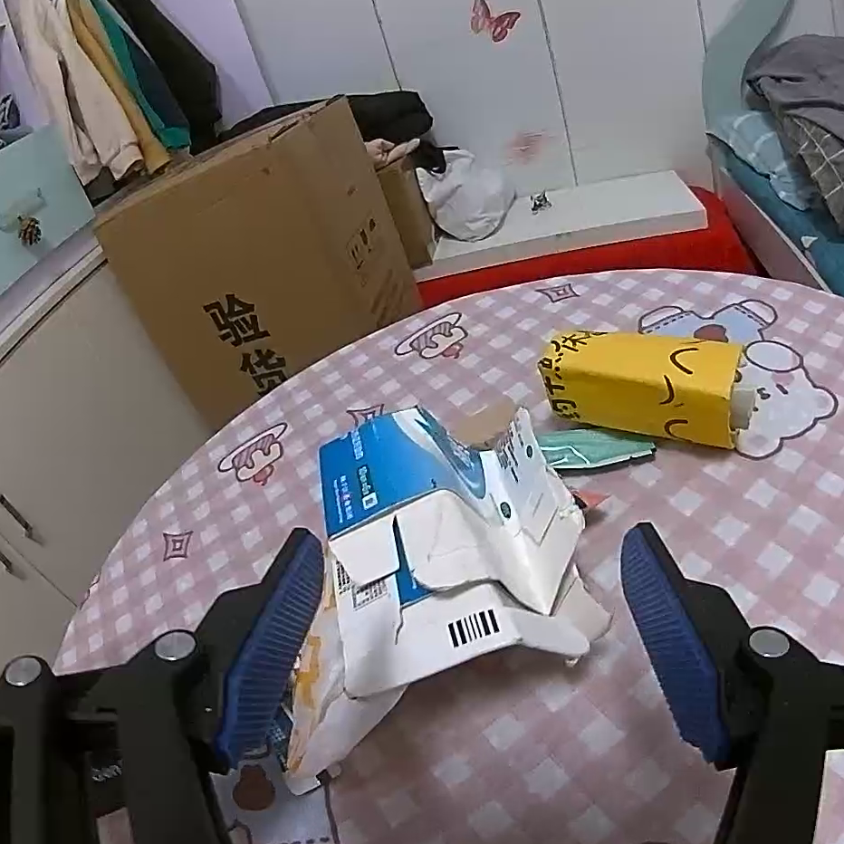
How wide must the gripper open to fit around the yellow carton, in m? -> 0.044 m
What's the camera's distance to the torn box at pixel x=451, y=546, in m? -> 0.167 m
